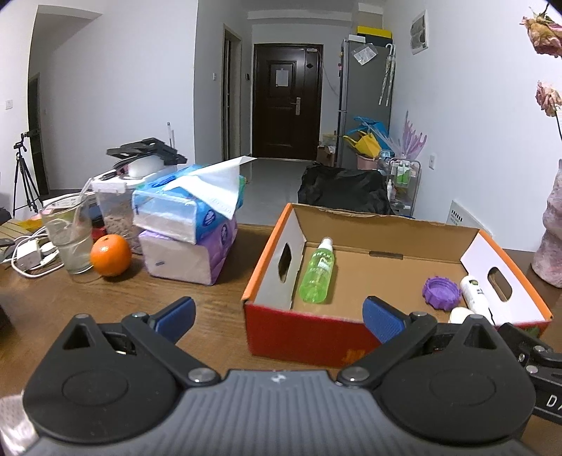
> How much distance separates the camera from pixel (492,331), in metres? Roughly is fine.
0.07 metres.
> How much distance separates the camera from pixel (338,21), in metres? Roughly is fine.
3.21 metres.
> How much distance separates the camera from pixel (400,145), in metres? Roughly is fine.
2.15 metres.
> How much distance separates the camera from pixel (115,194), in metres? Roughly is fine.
0.33 metres.
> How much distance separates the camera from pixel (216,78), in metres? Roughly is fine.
2.67 metres.
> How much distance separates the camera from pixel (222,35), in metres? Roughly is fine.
2.52 metres.
